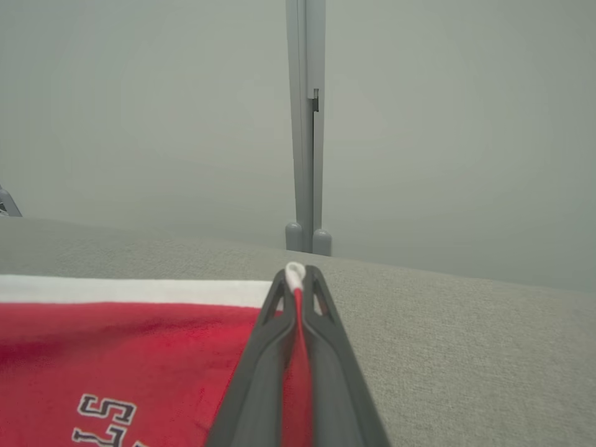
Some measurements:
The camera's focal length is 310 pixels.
How far does the grey upright post at [303, 123] lie from the point of view of this shot?
(A) 828 mm (B) 567 mm (C) 1209 mm (D) 389 mm
-> B
Can you tell how far the pale wall at [487, 123] is from the camera?
(A) 295 mm (B) 460 mm
-> B
Distance of point [451, 182] from the lens?
(A) 899 mm (B) 513 mm
-> B
How much greater is the camera distance to point [172, 194] than to point [524, 35]?
(A) 656 mm (B) 336 mm
-> B
I'd like the distance from the camera to point [360, 341].
(A) 336 mm (B) 226 mm
-> B
Point [402, 139] — depth?
(A) 509 mm (B) 774 mm (C) 334 mm
-> A
From the camera's point of view, is point [51, 254] or point [549, 303] farther away?
(A) point [51, 254] (B) point [549, 303]
-> A
Judging from the image, how far is point [524, 35] from the pale wall at [487, 123]?
(A) 188 mm (B) 112 mm (C) 67 mm (D) 315 mm
-> B
